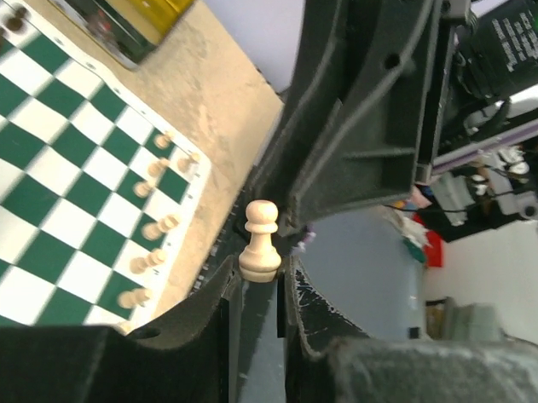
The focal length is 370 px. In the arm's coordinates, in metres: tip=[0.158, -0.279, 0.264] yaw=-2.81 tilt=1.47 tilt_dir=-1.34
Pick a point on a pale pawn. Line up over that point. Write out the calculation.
Pale pawn: pixel (258, 260)
Spot straight below the gripper: (43, 352)
Gap right in the picture ~ -0.017 m (measured in the arm's xy plane; from this camera angle, the point appears right of the landing spot)
Gap up in the picture ~ -0.008 m (measured in the arm's xy plane; from this camera angle, the point appears above the landing spot)
Picture right, in the arm's axes = (cos(yaw), sin(yaw)) = (cos(-2.81), sin(-2.81)) = (-0.946, -0.326)
Picture up, in the arm's axes = (-sin(yaw), cos(yaw)) = (0.326, -0.946)
Move = gap right * picture right + gap up * picture up = -0.017 * (-0.946, -0.326) + (-0.008) * (0.326, -0.946) = (0.013, 0.013) m
Goal = tip + move = (0.158, -0.279) + (0.013, 0.013) = (0.171, -0.266) m
Length of the move = sqrt(0.013**2 + 0.013**2) = 0.018 m
Lined up before the move (within 0.02 m)? 0.018 < 0.02, so yes
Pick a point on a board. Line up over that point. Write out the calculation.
Board: pixel (37, 132)
Spot straight below the gripper: (43, 352)
Gap right in the picture ~ -0.072 m
Gap up in the picture ~ 0.184 m
Picture right, in the arm's axes = (cos(yaw), sin(yaw)) = (cos(-2.81), sin(-2.81)) = (-0.946, -0.326)
Picture up, in the arm's axes = (-sin(yaw), cos(yaw)) = (0.326, -0.946)
Move = gap right * picture right + gap up * picture up = -0.072 * (-0.946, -0.326) + 0.184 * (0.326, -0.946) = (0.128, -0.151) m
Goal = tip + move = (0.158, -0.279) + (0.128, -0.151) = (0.286, -0.430) m
Length of the move = sqrt(0.128**2 + (-0.151)**2) = 0.198 m
Lined up before the move (within 0.02 m)? 0.198 >= 0.02, so no
